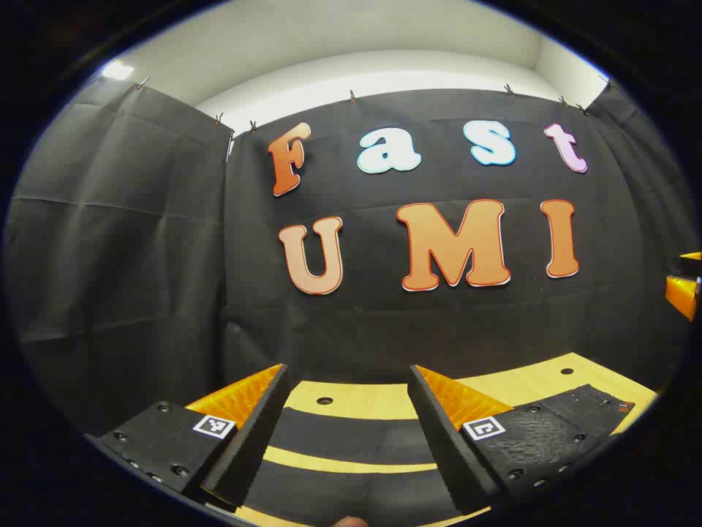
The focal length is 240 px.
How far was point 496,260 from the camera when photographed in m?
0.703

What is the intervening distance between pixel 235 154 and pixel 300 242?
2.329 feet

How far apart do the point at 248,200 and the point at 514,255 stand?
3.784 feet

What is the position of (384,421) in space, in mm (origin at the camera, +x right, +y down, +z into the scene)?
(95, 509, 516)

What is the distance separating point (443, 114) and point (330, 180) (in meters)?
0.609

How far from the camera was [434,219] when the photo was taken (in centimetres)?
77.7

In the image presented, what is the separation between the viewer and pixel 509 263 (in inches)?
27.13

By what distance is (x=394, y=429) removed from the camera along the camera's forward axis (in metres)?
0.473

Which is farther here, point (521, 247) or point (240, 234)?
point (240, 234)

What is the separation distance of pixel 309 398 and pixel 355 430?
31.6 cm

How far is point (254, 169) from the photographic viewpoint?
39.65 inches

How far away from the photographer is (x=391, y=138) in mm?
826

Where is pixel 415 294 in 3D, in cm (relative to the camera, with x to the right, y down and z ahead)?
(23.1, 12.5, 80.3)

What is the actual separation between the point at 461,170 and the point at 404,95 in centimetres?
53.2

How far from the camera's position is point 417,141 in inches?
31.31

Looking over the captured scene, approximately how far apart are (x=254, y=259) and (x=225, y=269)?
17.6cm

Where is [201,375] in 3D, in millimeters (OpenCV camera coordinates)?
(-632, 527, 729)

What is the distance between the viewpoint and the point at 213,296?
0.915 meters

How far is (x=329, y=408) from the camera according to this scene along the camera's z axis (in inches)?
26.10

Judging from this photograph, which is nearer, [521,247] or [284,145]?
[521,247]

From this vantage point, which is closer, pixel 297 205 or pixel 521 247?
pixel 521 247
